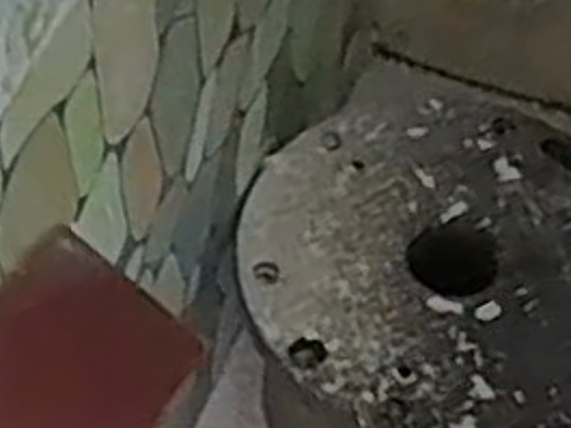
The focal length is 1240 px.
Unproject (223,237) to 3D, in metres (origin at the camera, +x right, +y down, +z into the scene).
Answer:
(-0.071, 0.027, 1.398)

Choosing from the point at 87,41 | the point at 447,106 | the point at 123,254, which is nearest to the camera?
the point at 87,41

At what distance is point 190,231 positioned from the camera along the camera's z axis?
4.198ft

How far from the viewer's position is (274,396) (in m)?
1.651

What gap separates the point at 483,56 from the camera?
2023 millimetres

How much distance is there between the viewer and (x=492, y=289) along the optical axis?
1449 mm

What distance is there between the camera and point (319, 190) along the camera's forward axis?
1.485 m

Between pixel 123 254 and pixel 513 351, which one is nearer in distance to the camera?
pixel 123 254

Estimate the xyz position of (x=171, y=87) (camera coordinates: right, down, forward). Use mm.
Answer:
(-99, -109, 1066)

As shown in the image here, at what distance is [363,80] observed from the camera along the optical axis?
79.50 inches

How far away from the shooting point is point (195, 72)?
44.14 inches

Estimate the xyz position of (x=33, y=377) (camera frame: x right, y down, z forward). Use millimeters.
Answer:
(-111, 72, 536)

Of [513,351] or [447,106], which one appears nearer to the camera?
[513,351]

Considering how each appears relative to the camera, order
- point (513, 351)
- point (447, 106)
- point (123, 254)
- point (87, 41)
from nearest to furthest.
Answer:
point (87, 41)
point (123, 254)
point (513, 351)
point (447, 106)

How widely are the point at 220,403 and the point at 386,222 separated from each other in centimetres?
41.6

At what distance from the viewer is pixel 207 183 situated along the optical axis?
128.4 centimetres

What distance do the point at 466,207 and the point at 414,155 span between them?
0.300 ft

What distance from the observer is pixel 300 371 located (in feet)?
4.467

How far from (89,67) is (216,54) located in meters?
0.323

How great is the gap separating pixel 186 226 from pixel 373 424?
29.3 centimetres

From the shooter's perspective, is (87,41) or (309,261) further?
(309,261)

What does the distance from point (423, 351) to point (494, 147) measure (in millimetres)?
299

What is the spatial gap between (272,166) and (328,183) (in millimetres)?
71
